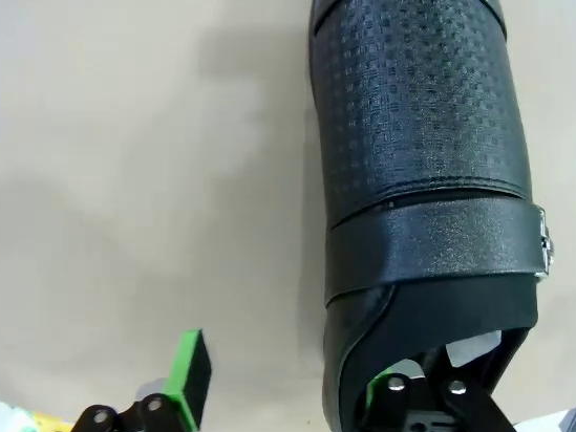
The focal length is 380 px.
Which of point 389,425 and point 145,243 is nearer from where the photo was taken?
point 389,425

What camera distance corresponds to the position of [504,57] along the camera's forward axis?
117 mm

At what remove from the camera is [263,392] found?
21.8cm

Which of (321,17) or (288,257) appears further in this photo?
(288,257)

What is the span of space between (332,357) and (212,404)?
14.3 centimetres

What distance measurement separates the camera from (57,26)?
0.136 m

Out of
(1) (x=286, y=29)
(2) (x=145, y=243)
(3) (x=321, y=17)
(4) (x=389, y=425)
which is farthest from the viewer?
(2) (x=145, y=243)

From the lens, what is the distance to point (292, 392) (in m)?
0.220

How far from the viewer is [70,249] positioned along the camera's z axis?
6.86 inches

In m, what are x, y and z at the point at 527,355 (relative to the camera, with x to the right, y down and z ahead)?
(0.184, 0.104, 0.236)

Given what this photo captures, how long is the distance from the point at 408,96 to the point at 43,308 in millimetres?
214

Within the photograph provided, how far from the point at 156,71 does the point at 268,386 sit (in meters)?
0.185

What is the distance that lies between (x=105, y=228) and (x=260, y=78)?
0.337 ft

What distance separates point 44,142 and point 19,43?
0.052 m

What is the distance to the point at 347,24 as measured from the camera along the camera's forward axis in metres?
0.118

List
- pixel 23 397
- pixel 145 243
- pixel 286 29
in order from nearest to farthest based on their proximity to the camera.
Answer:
1. pixel 286 29
2. pixel 145 243
3. pixel 23 397

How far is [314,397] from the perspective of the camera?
22.4 centimetres

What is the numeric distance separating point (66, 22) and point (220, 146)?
95 millimetres

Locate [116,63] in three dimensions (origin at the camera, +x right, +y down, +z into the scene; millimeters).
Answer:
(-74, -68, 147)

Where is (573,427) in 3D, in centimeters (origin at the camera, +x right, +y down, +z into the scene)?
(55.6, 39.4, 49.6)

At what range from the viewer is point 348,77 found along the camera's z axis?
0.118 meters

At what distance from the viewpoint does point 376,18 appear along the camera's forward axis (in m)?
0.112
